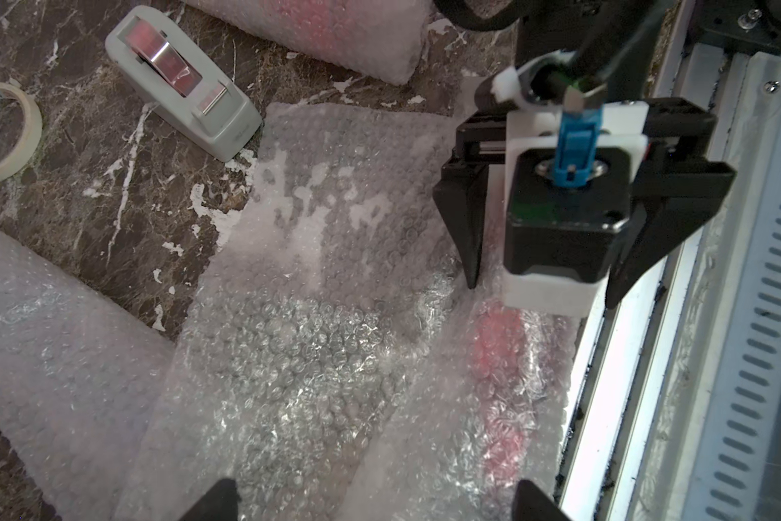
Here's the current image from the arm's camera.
the bubble wrap at (65, 362) horizontal side vs hand - left
camera depth of the bubble wrap at (65, 362) - 21.6 cm
